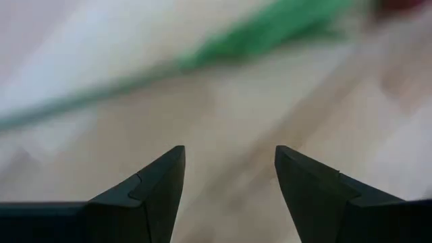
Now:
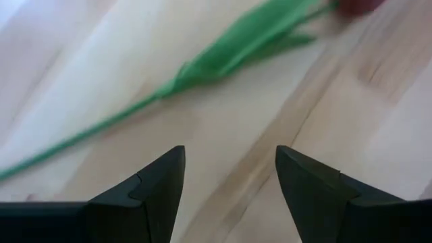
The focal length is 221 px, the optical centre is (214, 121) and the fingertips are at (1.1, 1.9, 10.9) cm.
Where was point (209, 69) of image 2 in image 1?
[235, 47]
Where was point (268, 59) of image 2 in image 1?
[297, 47]
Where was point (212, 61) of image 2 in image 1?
[241, 38]
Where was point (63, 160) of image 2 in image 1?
[57, 123]
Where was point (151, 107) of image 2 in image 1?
[166, 77]
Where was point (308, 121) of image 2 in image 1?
[325, 118]
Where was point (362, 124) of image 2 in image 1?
[375, 129]
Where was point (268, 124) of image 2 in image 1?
[285, 114]
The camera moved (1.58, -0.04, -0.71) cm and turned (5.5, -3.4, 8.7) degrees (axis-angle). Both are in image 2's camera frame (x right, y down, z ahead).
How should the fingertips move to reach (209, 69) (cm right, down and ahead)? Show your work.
In image 1: (235, 47)
Lens distortion: small
Corrected for the turn = (235, 47) rotated by (-5.5, 3.4, -8.7) degrees = (238, 66)
Parallax in x = 238 - 209 = 29 px
Pixels from centre = 238 - 214 = 24 px
Depth = (focal length * move right - pixels from centre * move ahead) / parallax = (221 * 1.58 - 24 * (-0.71)) / 29 = (349.18 - (-17.04)) / 29 = 366.22 / 29 = 12.6 cm
Right of the camera = (x - centre x) * depth / focal length = (209 - 214) * 12.6 / 221 = -0.3 cm
Down from the camera = (y - centre y) * depth / focal length = (69 - 121) * 12.6 / 221 = -3.0 cm
Offset = (right, down, depth) - fingertips = (-0.3, -3.0, 12.6) - (1.1, 1.9, 10.9) = (-1.4, -4.9, 1.7) cm
Between the fingers? no
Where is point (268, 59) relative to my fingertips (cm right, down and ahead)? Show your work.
In image 1: (297, 47)
Lens distortion: small
Corrected for the turn = (297, 47) rotated by (-5.5, 3.4, -8.7) degrees = (299, 56)
Parallax in x = 299 - 268 = 31 px
Pixels from centre = 299 - 214 = 85 px
Depth = (focal length * move right - pixels from centre * move ahead) / parallax = (221 * 1.58 - 85 * (-0.71)) / 31 = (349.18 - (-60.35)) / 31 = 409.53 / 31 = 13.2 cm
Right of the camera = (x - centre x) * depth / focal length = (268 - 214) * 13.2 / 221 = 3.2 cm
Down from the camera = (y - centre y) * depth / focal length = (59 - 121) * 13.2 / 221 = -3.7 cm
Offset = (right, down, depth) - fingertips = (3.2, -3.7, 13.2) - (1.1, 1.9, 10.9) = (2.1, -5.6, 2.3) cm
Between the fingers? no
